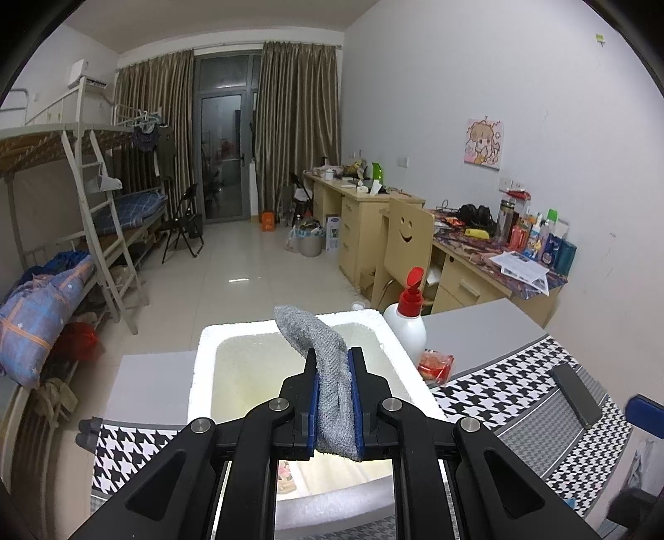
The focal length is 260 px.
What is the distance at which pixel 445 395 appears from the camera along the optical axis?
347mm

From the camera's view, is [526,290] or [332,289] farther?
[332,289]

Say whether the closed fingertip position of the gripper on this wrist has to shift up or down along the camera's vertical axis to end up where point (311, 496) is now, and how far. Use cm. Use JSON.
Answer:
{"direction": "down", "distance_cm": 7.8}

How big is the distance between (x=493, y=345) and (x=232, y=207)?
12.454 ft

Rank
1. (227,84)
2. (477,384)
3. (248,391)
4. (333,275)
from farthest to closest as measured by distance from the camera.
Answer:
1. (227,84)
2. (333,275)
3. (477,384)
4. (248,391)

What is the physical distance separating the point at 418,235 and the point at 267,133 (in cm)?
292.9

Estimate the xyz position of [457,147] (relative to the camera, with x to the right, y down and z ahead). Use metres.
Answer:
(0.827, -0.948, 1.376)

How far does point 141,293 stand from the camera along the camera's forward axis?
1.627 meters

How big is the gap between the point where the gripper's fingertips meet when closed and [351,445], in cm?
5.9

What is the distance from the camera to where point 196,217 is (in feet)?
9.301

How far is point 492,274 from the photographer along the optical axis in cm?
73.7

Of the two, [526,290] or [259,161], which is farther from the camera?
[259,161]

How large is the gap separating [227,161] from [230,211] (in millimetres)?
761

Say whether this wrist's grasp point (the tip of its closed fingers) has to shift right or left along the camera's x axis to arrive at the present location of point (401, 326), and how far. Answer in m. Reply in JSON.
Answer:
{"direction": "right", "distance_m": 0.076}

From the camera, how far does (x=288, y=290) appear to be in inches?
79.39

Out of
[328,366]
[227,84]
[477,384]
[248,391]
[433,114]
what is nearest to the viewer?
[328,366]

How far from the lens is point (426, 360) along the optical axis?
1.264 ft

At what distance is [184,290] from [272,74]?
299.4 cm

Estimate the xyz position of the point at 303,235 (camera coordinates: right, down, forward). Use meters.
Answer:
(-0.300, -0.521, 2.442)

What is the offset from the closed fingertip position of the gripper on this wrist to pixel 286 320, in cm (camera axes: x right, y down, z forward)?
(-2.6, -1.7, 0.8)

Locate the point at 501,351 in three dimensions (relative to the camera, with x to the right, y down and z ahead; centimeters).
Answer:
(34.0, 12.6, 42.7)

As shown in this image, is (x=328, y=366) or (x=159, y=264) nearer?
(x=328, y=366)

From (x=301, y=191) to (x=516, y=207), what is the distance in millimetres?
2458

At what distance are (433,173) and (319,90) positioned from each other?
2.412 meters

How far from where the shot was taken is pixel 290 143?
3.115 meters

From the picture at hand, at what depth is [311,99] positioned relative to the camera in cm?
283.6

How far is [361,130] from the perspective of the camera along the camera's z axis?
261.4 centimetres
